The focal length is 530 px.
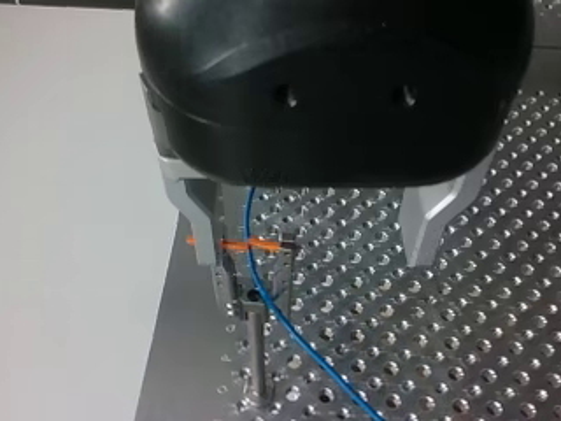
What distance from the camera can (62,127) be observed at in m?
0.482

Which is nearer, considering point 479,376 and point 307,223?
point 479,376

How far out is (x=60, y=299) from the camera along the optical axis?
1.229ft

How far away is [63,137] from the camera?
18.62 inches

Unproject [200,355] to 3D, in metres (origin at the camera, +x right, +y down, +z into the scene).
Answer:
(-0.051, 0.092, 0.335)

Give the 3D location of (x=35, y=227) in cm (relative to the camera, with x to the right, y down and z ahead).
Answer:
(-19.0, 1.3, 41.3)

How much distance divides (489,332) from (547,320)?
0.136ft

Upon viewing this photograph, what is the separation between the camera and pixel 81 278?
0.386m

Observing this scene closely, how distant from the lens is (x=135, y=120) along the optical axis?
0.486m

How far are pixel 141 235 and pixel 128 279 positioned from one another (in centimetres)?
3.9

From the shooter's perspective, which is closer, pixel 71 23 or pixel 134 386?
pixel 134 386

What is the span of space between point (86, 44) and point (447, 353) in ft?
1.522

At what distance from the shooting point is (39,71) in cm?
53.3

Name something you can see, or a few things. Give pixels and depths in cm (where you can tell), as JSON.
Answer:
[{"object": "orange clip", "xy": [253, 242]}, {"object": "post", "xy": [253, 342], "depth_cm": 25.7}]

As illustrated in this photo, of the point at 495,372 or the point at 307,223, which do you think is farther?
the point at 307,223

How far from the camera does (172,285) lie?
36.5 cm

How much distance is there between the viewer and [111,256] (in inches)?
15.60

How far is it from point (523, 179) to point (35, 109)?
0.430 metres
